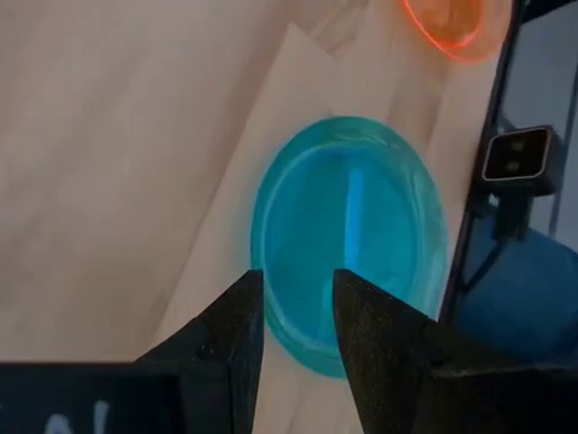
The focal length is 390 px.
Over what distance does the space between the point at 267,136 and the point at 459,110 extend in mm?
186

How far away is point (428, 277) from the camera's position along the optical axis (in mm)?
286

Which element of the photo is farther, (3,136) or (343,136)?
(343,136)

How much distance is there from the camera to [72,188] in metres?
0.168

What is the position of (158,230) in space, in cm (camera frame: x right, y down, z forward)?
(-6.4, 0.7, 18.7)

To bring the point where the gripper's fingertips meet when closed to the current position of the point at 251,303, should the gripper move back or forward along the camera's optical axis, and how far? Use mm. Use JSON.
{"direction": "back", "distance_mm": 29}

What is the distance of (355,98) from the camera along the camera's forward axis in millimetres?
264

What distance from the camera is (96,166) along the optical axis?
0.173m

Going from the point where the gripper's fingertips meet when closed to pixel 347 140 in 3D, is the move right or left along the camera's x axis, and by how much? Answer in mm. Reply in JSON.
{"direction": "right", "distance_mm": 32}

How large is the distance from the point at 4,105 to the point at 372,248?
0.215 metres

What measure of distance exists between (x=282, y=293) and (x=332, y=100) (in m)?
0.126

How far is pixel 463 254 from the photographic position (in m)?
0.314

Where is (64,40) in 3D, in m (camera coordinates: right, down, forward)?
(-0.101, -0.079, 0.169)

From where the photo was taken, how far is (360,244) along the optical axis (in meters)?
0.257

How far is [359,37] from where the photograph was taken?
268 mm

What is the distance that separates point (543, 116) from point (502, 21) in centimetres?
225.3

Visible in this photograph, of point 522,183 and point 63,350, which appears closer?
point 63,350

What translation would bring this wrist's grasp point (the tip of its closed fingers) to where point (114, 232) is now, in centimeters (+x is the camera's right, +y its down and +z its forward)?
(-8.5, -1.3, 6.7)

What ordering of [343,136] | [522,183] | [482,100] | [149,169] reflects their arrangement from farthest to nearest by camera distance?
[482,100] → [522,183] → [343,136] → [149,169]

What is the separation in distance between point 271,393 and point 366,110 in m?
0.189

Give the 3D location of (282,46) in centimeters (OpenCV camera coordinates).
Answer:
(-0.4, -10.2, 23.3)

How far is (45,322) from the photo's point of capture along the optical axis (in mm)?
159

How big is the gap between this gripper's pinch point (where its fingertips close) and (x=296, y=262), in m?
0.120

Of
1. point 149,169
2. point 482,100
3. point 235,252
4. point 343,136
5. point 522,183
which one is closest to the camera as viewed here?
point 149,169

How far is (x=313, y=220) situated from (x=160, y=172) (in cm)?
9.5

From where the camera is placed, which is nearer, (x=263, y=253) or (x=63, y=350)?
(x=63, y=350)

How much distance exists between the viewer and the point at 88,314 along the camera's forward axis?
0.552ft
